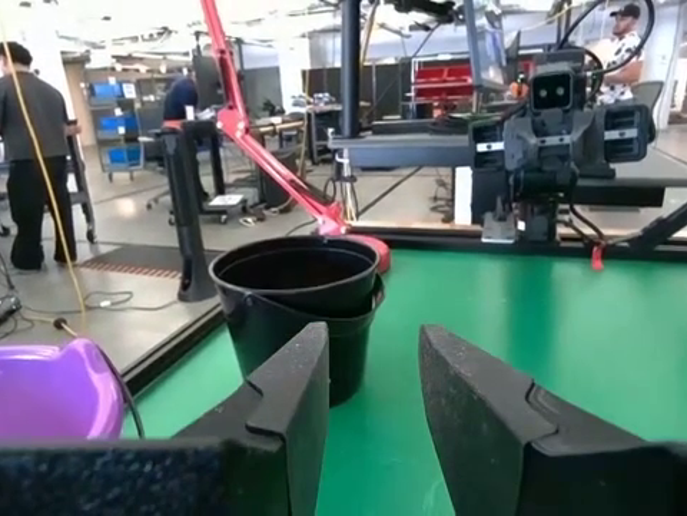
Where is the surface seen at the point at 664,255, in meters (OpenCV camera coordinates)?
(0.455, -0.003, 0.661)

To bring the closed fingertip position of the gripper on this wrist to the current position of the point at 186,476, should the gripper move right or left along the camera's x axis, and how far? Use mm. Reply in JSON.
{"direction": "left", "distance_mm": 20}

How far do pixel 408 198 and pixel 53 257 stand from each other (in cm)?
319.3

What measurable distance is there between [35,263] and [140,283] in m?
1.022

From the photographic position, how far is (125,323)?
2528mm

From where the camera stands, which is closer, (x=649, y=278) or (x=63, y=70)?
(x=649, y=278)

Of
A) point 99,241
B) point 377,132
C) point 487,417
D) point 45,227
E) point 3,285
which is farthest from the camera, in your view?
point 99,241

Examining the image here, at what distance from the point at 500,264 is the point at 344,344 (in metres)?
0.401

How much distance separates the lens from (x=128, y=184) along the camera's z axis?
5395mm

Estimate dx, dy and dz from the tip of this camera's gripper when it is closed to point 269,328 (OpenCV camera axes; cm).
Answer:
(-6.2, 3.2, 23.3)

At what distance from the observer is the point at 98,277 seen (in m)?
3.263

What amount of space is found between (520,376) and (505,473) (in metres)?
0.018

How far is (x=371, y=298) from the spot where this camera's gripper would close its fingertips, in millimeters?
267

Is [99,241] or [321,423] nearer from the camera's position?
[321,423]

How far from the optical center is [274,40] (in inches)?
192.37

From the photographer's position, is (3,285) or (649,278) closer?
(649,278)

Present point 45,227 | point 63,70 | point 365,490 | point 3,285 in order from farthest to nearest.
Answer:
1. point 63,70
2. point 45,227
3. point 3,285
4. point 365,490

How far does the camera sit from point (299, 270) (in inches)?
18.37

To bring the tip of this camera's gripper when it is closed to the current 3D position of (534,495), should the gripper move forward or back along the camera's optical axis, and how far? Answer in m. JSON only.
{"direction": "back", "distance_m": 0.052}

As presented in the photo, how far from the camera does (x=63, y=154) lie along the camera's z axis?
321.1cm

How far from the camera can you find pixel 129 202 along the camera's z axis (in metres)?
5.164

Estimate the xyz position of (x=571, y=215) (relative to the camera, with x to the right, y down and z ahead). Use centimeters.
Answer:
(37.3, -6.9, 76.4)

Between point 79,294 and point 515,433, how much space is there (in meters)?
3.277

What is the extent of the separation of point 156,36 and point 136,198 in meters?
1.771

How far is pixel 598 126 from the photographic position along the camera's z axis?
0.511m

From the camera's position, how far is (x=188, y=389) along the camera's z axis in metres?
0.424

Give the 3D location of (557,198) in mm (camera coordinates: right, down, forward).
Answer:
(319, -89, 698)
